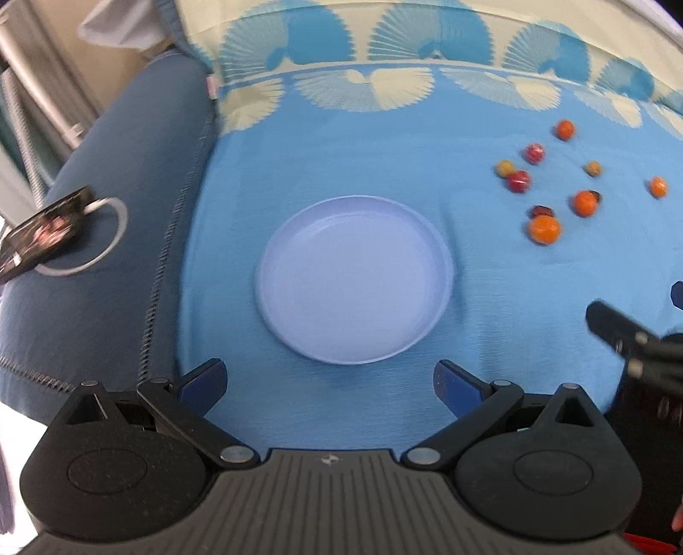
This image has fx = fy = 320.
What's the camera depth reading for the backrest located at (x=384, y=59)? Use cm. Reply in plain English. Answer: The distance between the lens and the backrest located at (x=384, y=59) is 50.3 centimetres.
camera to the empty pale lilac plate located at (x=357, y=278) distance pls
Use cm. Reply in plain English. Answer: The estimated depth of the empty pale lilac plate located at (x=357, y=278) from the camera is 33.0 centimetres.
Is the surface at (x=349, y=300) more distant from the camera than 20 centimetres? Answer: Yes
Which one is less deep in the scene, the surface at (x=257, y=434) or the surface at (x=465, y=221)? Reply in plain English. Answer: Of the surface at (x=257, y=434) and the surface at (x=465, y=221), the camera is closer to the surface at (x=257, y=434).
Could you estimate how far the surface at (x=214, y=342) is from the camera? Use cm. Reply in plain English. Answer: The camera's distance to the surface at (x=214, y=342) comes out to 31.4 centimetres.
